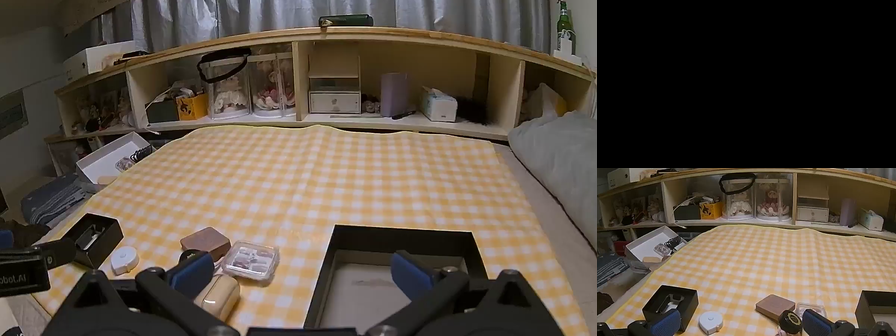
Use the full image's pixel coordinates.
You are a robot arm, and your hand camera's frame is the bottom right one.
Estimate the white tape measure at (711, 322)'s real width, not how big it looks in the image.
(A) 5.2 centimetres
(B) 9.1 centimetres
A
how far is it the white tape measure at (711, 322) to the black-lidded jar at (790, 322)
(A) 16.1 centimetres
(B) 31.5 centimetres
A
